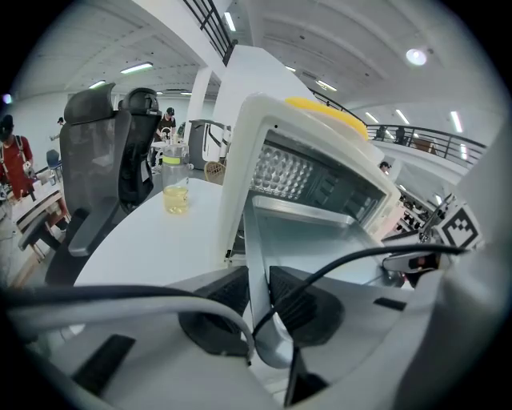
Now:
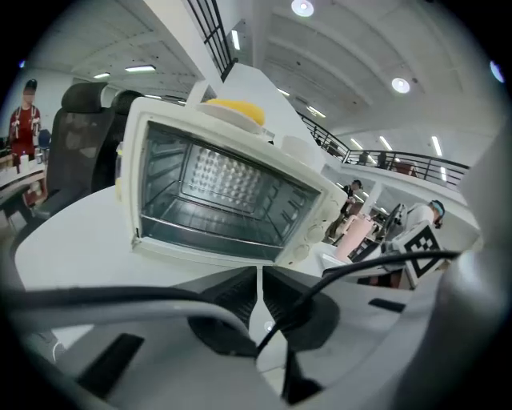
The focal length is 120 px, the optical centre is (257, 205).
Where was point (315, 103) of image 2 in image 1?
[324, 77]
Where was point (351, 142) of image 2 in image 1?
[366, 116]
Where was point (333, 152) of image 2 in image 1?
hidden
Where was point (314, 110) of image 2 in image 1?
[324, 84]
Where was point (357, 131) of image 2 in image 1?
[371, 105]
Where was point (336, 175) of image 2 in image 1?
hidden
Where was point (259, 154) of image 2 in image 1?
[366, 172]
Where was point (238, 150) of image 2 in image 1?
[353, 170]
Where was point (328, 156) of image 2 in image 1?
hidden
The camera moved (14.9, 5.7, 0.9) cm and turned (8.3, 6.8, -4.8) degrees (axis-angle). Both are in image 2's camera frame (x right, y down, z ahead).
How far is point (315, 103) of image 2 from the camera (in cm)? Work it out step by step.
In image 1: (324, 77)
Lens distortion: too large to triangulate
Depth by eye ≈ 414.8 cm
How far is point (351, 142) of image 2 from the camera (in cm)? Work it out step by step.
In image 1: (366, 116)
Lens distortion: too large to triangulate
Depth by eye ≈ 448.7 cm
